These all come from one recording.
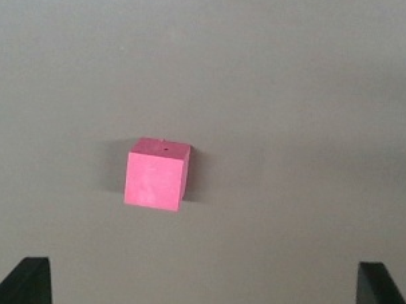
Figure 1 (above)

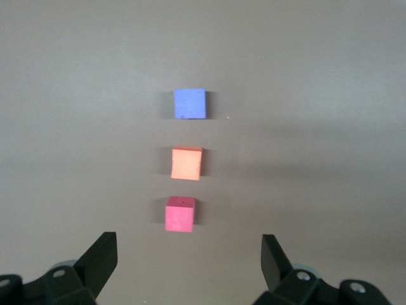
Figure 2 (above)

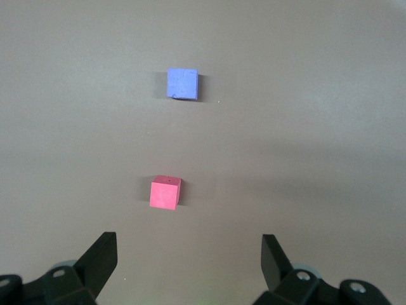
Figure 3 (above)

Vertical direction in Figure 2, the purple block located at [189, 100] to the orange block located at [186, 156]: down.
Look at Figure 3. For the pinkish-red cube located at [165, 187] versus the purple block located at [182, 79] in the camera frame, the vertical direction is down.
